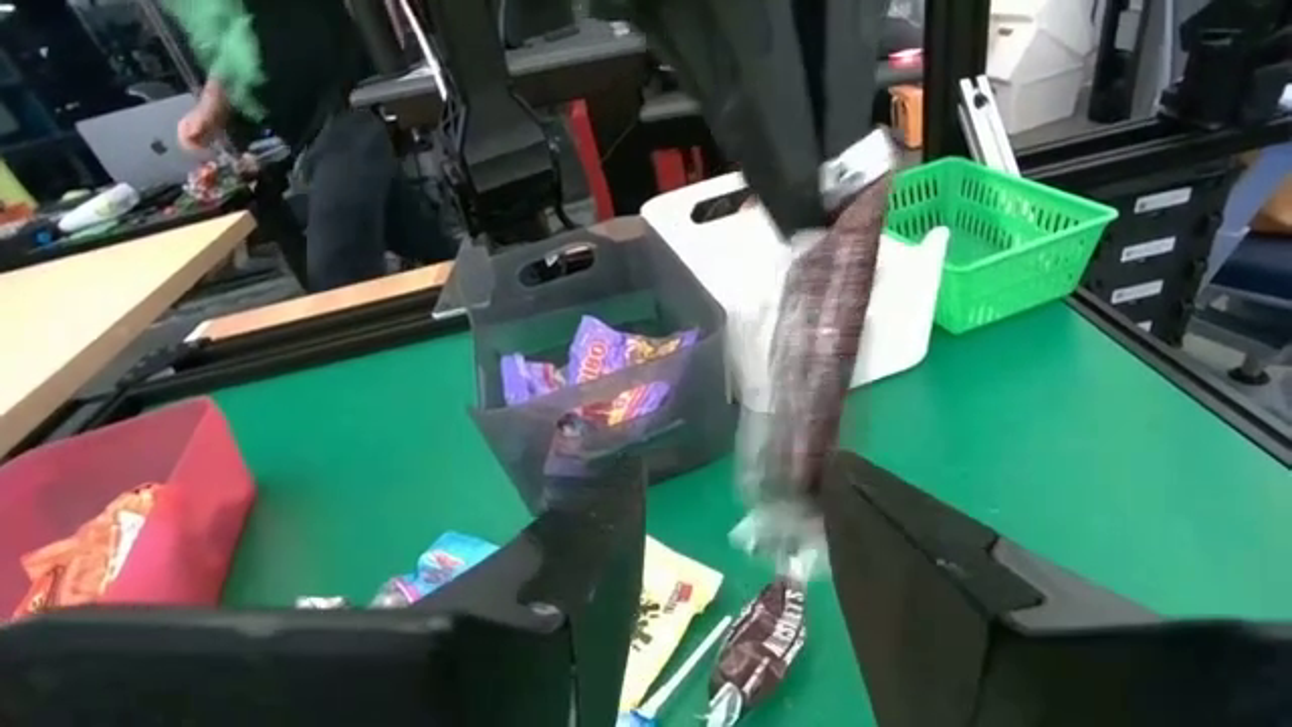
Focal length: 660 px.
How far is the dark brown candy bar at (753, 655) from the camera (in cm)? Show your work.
True size ≈ 2.4 cm
Endpoints: (727, 640), (785, 673)
Size in the image = √((785 - 727)² + (673 - 640)²) = 67 px
Distance = focal length × true size / size in the image = 660 × 2.4 / 67 = 23.6 cm
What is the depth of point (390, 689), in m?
0.037
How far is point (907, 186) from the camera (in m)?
0.496
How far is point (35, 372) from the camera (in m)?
0.618
